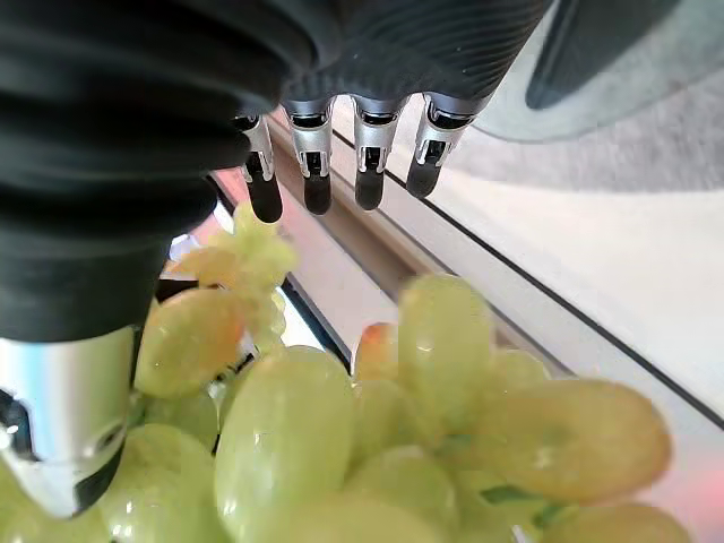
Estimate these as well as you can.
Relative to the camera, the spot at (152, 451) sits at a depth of 65 mm.
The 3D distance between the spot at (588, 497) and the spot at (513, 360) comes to 25 mm.
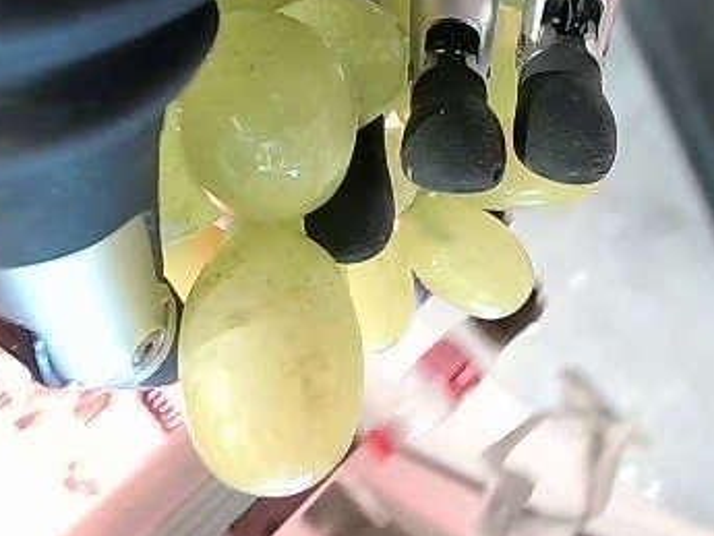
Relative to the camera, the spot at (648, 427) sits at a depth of 695 mm.
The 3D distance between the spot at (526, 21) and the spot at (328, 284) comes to 70 mm.
